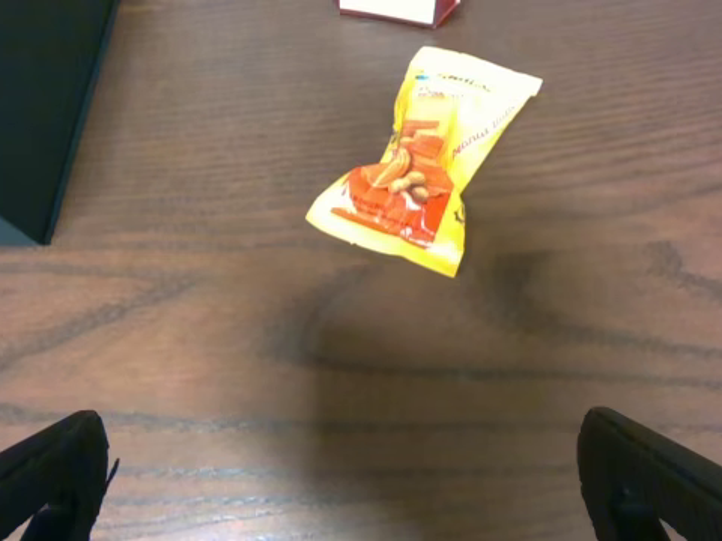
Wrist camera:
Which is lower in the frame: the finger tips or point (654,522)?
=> point (654,522)
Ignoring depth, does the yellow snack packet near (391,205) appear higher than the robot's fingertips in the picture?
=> yes
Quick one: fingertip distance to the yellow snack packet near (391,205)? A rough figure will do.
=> 12 cm
